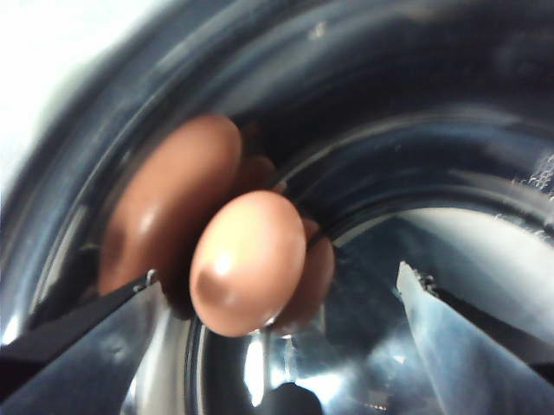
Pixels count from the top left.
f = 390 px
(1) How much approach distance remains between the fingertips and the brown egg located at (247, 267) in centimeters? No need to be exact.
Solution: 1 cm
